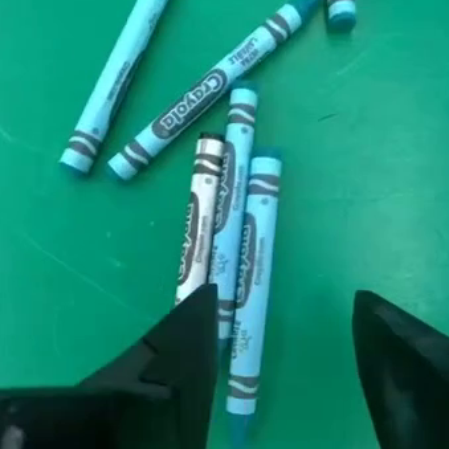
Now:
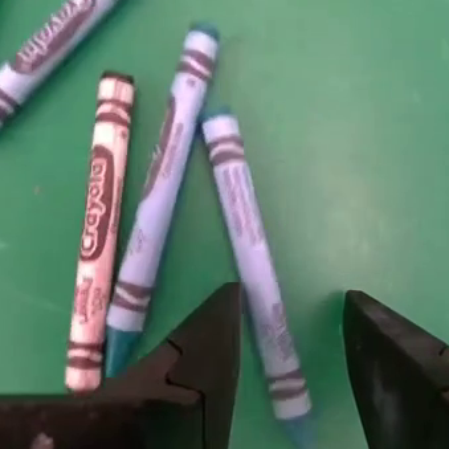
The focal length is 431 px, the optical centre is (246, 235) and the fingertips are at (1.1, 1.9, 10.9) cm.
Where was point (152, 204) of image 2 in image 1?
[226, 235]
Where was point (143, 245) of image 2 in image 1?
[226, 267]
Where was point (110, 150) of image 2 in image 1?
[197, 194]
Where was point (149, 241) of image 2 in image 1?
[228, 263]
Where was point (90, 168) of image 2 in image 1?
[186, 210]
